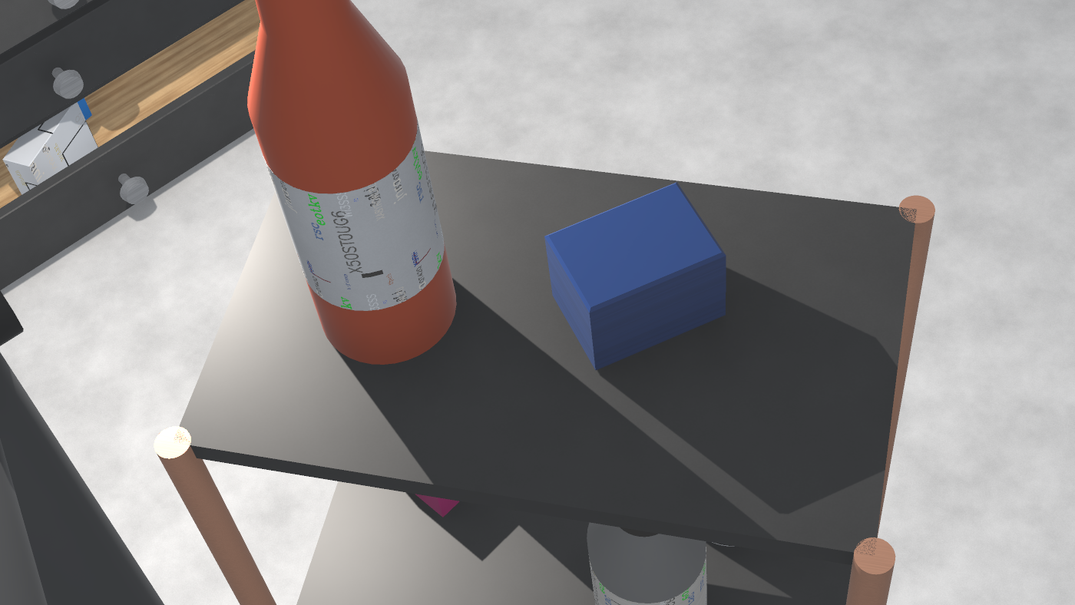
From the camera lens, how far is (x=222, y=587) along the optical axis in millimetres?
1360

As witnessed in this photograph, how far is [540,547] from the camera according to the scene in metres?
0.87

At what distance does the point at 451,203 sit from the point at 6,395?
0.700ft

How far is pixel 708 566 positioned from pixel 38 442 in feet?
1.14

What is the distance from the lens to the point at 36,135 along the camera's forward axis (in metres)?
1.55

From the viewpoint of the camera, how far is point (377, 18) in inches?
68.50

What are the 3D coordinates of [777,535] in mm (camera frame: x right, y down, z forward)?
(93, 90, 629)

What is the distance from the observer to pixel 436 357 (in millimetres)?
692

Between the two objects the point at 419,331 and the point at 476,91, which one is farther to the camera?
the point at 476,91

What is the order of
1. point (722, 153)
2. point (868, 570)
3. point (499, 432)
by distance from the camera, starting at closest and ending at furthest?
point (868, 570)
point (499, 432)
point (722, 153)

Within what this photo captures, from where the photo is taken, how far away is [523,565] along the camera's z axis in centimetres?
86.6

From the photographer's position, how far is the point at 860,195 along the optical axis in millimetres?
1543

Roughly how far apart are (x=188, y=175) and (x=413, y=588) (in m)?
0.87

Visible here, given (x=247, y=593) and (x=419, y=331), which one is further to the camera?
(x=247, y=593)

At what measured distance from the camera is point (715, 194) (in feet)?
2.40

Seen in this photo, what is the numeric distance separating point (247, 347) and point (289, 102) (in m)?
0.17

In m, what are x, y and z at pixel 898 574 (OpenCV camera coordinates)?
(0.292, 0.221, 1.313)
